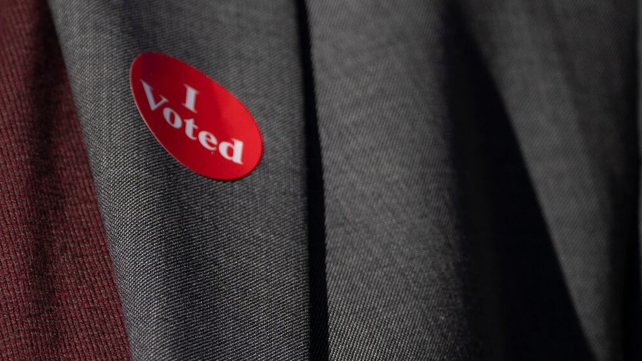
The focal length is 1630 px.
Give an estimate of the overall length of the red oval sticker seen at column 195, row 117. Use cm. Roughly is fine.
3

